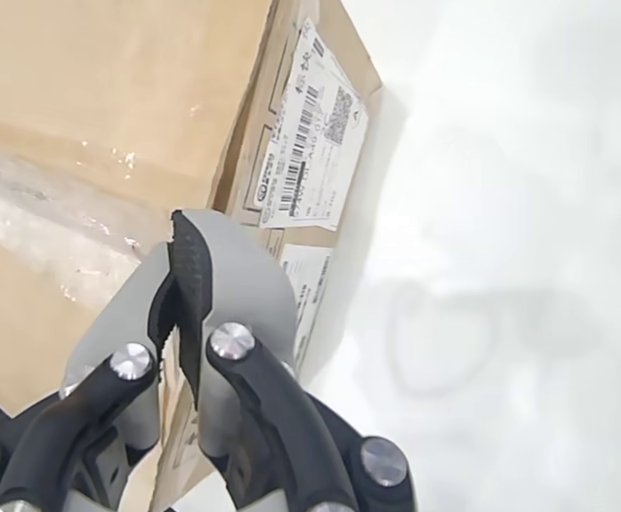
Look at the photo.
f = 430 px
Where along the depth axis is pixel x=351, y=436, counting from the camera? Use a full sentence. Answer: The distance from the camera to pixel x=351, y=436 is 8.2 cm.
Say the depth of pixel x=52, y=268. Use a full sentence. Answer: Pixel x=52, y=268 has a depth from the camera of 18.4 cm.
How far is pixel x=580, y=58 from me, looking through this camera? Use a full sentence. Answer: Relative to the camera, pixel x=580, y=58 sits at a depth of 26.0 cm.
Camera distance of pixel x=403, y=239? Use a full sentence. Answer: The image puts pixel x=403, y=239 at a depth of 29.4 cm.
